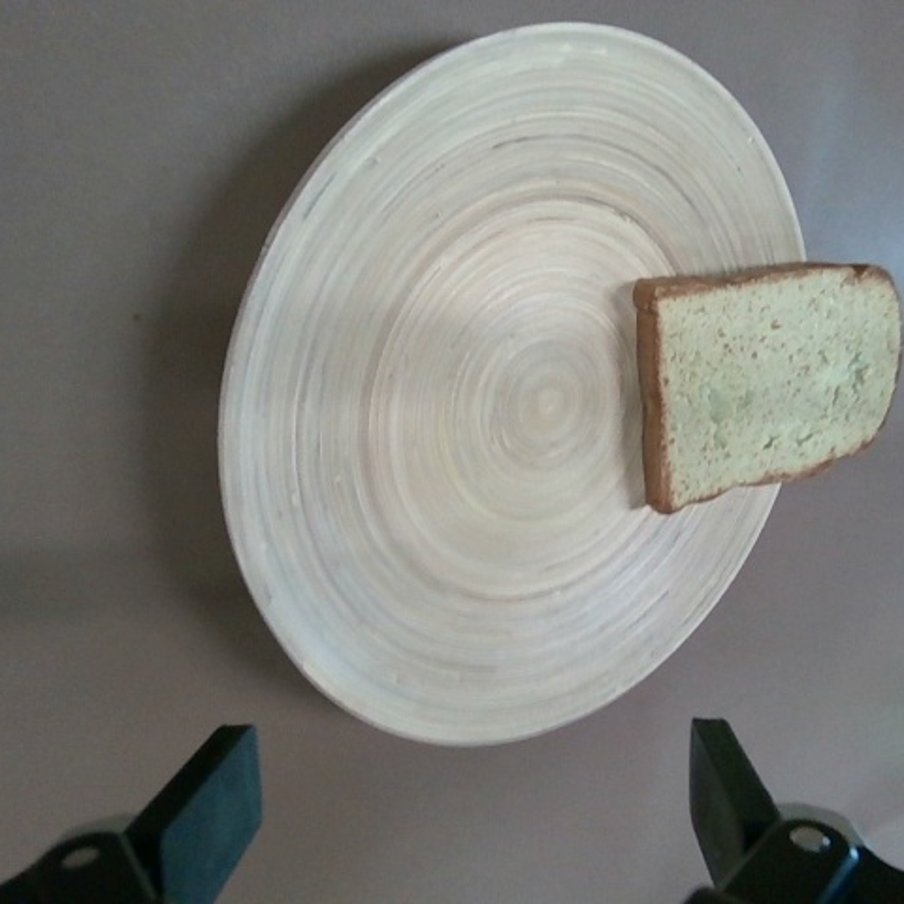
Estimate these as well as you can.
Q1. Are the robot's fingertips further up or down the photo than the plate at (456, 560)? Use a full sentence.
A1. In the photo, the robot's fingertips appear further down.

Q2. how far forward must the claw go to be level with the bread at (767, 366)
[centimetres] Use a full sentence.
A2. Along the gripper's pointing direction, the bread at (767, 366) lies ahead of the fingertips by 20.4 centimeters.

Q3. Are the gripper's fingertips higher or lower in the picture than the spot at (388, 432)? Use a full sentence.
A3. In the picture, the gripper's fingertips appear lower than the spot at (388, 432).

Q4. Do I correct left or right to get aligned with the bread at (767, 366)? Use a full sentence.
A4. To line up with the bread at (767, 366), the gripper must shift right.

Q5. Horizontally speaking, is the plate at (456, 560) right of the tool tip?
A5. No.

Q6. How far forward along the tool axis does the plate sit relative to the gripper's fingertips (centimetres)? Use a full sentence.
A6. The approach-axis offset between the TCP and the plate is 15.9 centimeters.

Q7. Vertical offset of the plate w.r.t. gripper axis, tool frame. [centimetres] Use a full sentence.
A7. To line the gripper up with the plate in its own frame, it must move 0.4 centimeters up.

